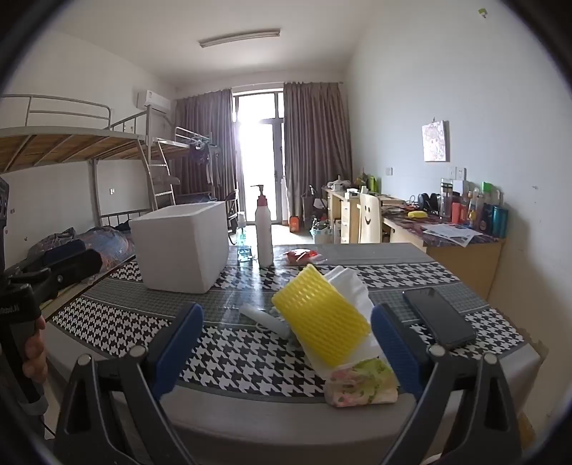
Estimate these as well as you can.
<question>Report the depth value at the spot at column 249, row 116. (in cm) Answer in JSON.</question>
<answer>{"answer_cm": 365}</answer>
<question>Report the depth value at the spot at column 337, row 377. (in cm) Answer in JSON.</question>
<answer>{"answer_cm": 20}</answer>
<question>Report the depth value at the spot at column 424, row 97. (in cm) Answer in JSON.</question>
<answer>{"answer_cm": 118}</answer>
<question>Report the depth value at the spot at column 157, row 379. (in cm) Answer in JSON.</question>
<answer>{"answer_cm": 6}</answer>
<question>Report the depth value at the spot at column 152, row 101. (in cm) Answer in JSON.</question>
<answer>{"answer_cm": 256}</answer>
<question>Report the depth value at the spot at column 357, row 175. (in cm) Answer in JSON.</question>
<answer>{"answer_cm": 339}</answer>
